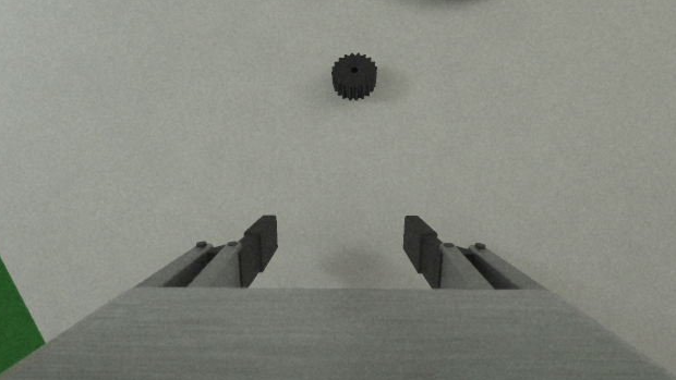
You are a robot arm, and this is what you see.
depth reading for the gear at (354, 76)	0.226 m
estimated depth of the spot at (313, 223)	0.200 m
the spot at (340, 135) depth from viewpoint	0.226 m
